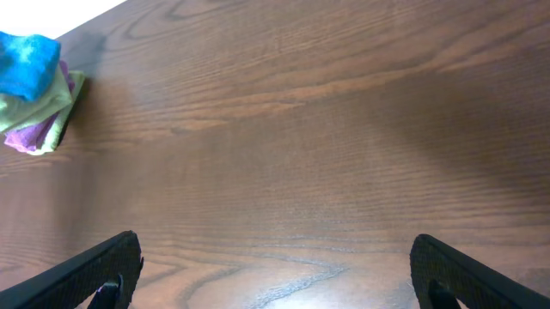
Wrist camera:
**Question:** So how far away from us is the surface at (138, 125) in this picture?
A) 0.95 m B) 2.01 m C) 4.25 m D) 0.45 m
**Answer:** D

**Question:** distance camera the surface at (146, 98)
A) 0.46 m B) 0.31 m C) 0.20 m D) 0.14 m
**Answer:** A

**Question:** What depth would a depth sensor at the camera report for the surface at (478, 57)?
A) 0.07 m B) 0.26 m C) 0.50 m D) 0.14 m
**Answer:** B

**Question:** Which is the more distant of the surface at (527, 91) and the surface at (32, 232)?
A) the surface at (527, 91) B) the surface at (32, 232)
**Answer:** B

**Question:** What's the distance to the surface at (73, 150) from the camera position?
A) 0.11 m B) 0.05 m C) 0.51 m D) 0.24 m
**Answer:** C

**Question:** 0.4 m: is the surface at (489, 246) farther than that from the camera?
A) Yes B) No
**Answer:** B

